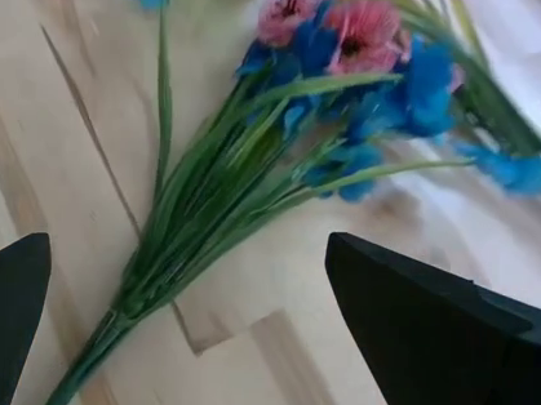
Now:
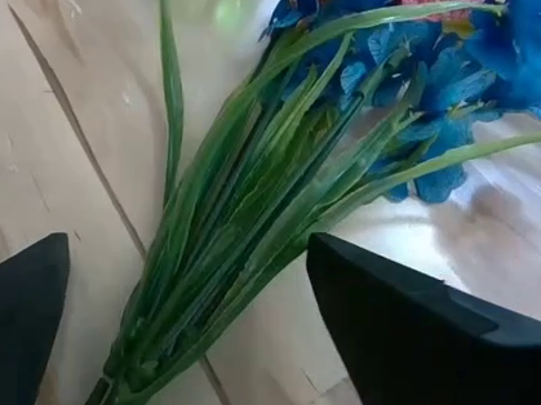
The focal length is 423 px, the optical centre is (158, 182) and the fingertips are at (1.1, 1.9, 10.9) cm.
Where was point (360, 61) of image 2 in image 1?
[301, 105]
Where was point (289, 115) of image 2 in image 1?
[245, 142]
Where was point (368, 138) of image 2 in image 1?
[302, 158]
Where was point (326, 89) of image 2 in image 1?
[273, 125]
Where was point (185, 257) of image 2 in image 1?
[164, 239]
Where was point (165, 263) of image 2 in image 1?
[151, 242]
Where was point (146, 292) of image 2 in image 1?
[138, 258]
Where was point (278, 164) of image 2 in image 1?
[234, 177]
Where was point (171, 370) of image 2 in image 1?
[152, 307]
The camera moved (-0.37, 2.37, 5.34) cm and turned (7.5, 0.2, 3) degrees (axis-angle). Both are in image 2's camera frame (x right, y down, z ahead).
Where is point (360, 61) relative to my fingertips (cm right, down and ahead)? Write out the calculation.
In image 1: (301, 105)
Lens distortion: small
Without the rotation = (301, 105) rotated by (-7.5, -0.2, -3) degrees = (294, 154)
Parallax in y = 154 - 61 = 93 px
Pixels from centre = 154 - 182 = -28 px
Depth = (focal length * move down - pixels from centre * move ahead) / parallax = (423 * 2.37 - (-28) * 5.34) / 93 = (1002.51 - (-149.52)) / 93 = 1152.03 / 93 = 12.4 cm
Right of the camera = (x - centre x) * depth / focal length = (360 - 158) * 12.4 / 423 = 5.9 cm
Down from the camera = (y - centre y) * depth / focal length = (61 - 182) * 12.4 / 423 = -3.5 cm
Offset = (right, down, depth) - fingertips = (5.9, -3.5, 12.4) - (1.1, 1.9, 10.9) = (4.8, -5.4, 1.5) cm
Would closing now pinch that exact spot? no
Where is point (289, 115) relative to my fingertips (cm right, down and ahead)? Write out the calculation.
In image 1: (245, 142)
Lens distortion: small
Without the rotation = (245, 142) rotated by (-7.5, -0.2, -3) degrees = (242, 193)
Parallax in y = 193 - 115 = 78 px
Pixels from centre = 193 - 182 = 11 px
Depth = (focal length * move down - pixels from centre * move ahead) / parallax = (423 * 2.37 - 11 * 5.34) / 78 = (1002.51 - 58.74) / 78 = 943.77 / 78 = 12.1 cm
Right of the camera = (x - centre x) * depth / focal length = (289 - 158) * 12.1 / 423 = 3.7 cm
Down from the camera = (y - centre y) * depth / focal length = (115 - 182) * 12.1 / 423 = -1.9 cm
Offset = (right, down, depth) - fingertips = (3.7, -1.9, 12.1) - (1.1, 1.9, 10.9) = (2.6, -3.8, 1.2) cm
Would closing now pinch that exact spot? no
